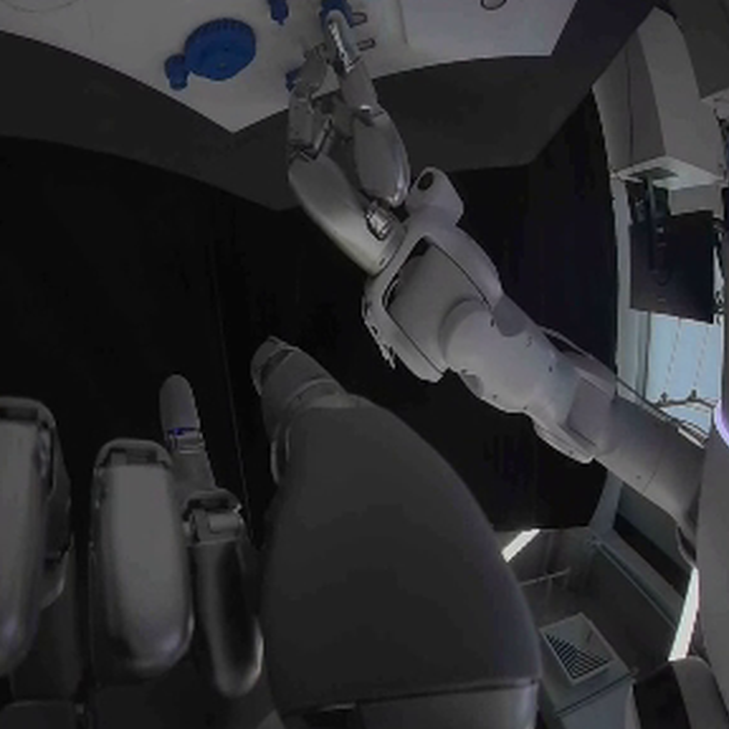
The spot at pixel column 92, row 127 is how far from the camera? Report lengths in inches. Answer in JSON.
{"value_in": 10.2}
How far from the camera would you say the spot at pixel column 168, row 87 is? Report lengths in inches. Answer in JSON.
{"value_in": 10.2}
What's the camera depth reading for the spot at pixel column 494, row 150? Report lengths in inches. Answer in JSON.
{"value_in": 24.3}
Who's farther from the camera here, the spot at pixel column 444, row 99 or the spot at pixel column 560, row 537? Answer in JSON.
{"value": "spot at pixel column 560, row 537"}
Which of these two is further from the camera: the spot at pixel column 429, row 89, the spot at pixel column 150, row 120? Answer in JSON.
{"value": "spot at pixel column 429, row 89"}
